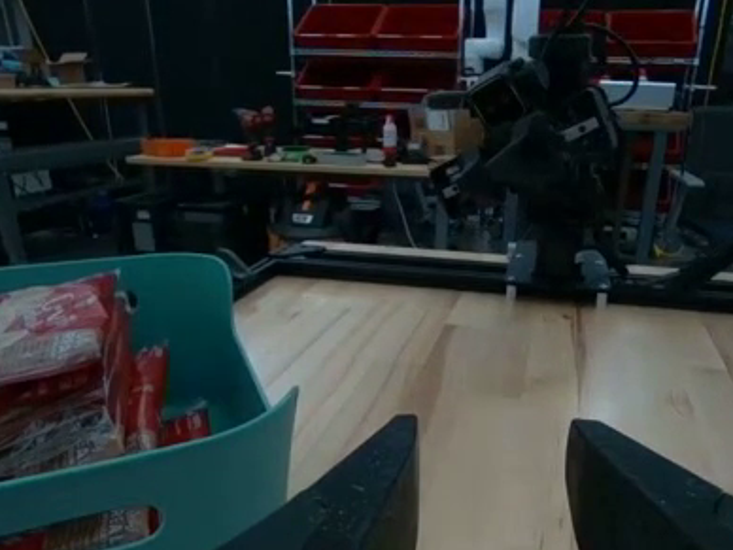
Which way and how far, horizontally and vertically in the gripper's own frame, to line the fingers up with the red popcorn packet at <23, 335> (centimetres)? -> Left 21 centimetres / down 4 centimetres
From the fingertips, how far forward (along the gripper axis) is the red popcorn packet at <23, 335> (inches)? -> 7 inches
